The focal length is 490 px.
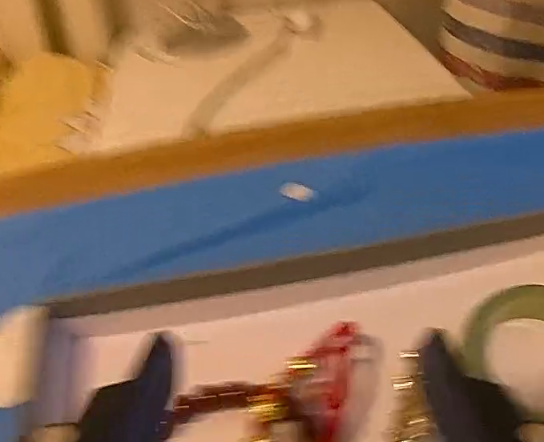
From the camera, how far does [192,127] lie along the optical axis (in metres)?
0.619

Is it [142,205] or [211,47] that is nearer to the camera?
[142,205]

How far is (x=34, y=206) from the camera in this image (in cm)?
29.5

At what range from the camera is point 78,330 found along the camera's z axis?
220 mm

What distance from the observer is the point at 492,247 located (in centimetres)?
23.0

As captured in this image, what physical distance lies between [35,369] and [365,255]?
15.5 centimetres

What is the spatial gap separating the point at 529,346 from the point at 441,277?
0.056m

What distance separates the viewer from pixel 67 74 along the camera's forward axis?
773mm

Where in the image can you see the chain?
(401, 441)

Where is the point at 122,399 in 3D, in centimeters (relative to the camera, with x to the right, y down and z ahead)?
(-3.0, 3.6, 9.2)

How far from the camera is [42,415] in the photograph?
0.180 metres

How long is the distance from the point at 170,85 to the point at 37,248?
0.488 meters

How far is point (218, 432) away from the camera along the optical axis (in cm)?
18.8

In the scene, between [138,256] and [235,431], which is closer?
[235,431]

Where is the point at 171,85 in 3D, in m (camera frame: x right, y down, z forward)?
(-0.150, -0.200, 0.705)

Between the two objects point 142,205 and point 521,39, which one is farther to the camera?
point 521,39

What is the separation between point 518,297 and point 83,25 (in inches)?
34.09

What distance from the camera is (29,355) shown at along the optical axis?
0.187m
